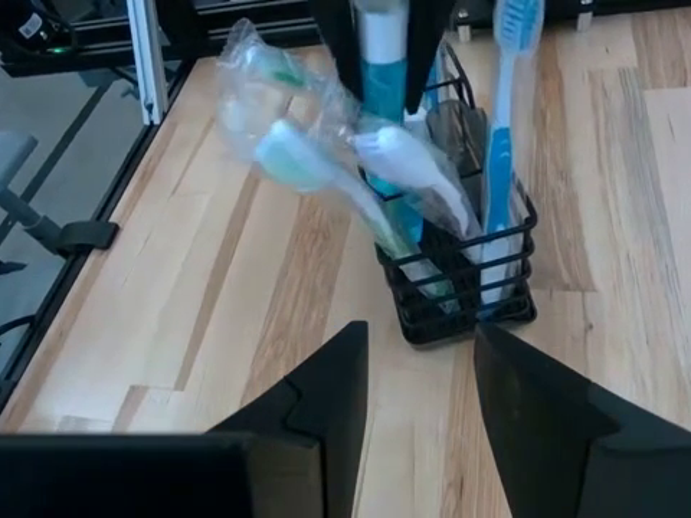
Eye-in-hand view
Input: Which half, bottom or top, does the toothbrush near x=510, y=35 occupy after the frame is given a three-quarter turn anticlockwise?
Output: bottom
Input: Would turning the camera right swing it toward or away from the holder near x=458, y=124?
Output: toward
